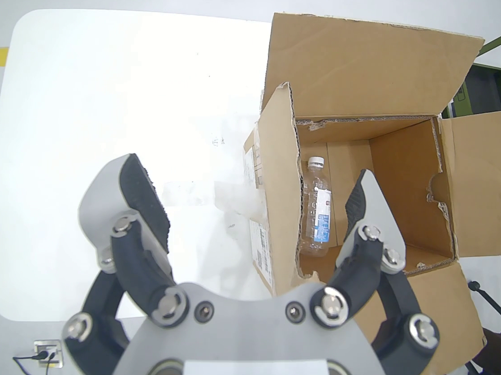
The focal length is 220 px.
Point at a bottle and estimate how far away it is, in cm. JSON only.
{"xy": [314, 243], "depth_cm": 37.8}
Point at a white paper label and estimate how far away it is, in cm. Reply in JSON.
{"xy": [324, 196], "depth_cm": 39.2}
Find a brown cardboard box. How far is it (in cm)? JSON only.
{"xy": [372, 87], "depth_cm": 28.3}
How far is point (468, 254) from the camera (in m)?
0.312
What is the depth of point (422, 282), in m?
0.288
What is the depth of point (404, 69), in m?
0.272
